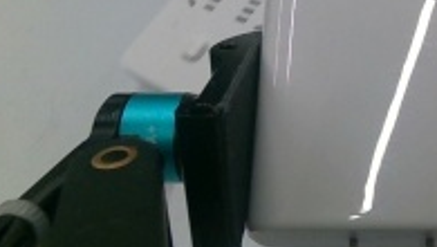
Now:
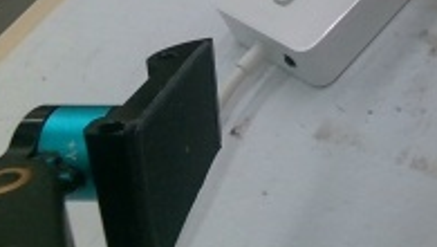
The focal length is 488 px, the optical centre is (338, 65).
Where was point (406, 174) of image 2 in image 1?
hidden
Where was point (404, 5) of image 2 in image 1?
hidden
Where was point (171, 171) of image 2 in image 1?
on the gripper
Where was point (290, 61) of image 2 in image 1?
hidden
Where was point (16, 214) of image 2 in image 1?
on the gripper
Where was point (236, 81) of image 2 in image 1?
hidden
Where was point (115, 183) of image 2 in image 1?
on the gripper
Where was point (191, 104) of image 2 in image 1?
on the gripper
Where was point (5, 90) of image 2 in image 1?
out of view
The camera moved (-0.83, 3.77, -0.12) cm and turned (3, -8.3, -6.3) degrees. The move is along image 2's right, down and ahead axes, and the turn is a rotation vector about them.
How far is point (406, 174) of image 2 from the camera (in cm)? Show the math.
Match in image 1: hidden, so can't triangulate
Depth by eye ~ 21.4 cm
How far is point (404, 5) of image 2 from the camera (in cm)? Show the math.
Match in image 1: hidden, so can't triangulate
Depth by eye ~ 28.1 cm
